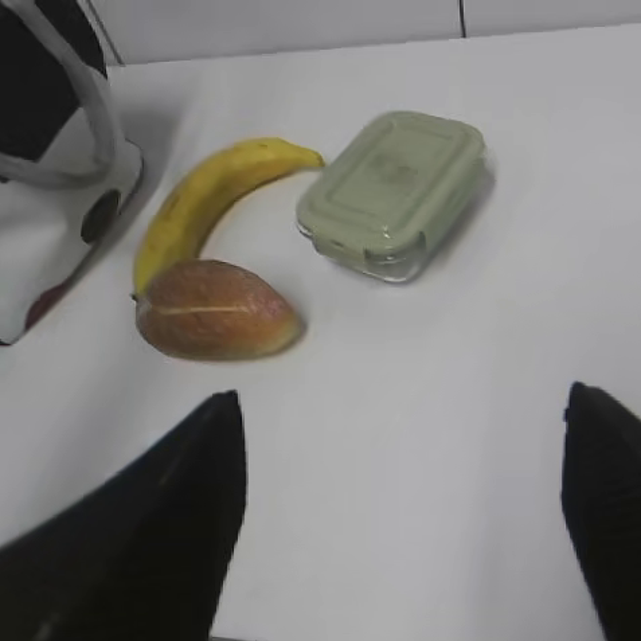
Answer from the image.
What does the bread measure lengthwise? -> Roughly 10.6 cm.
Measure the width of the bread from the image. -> It measures about 6.7 cm.
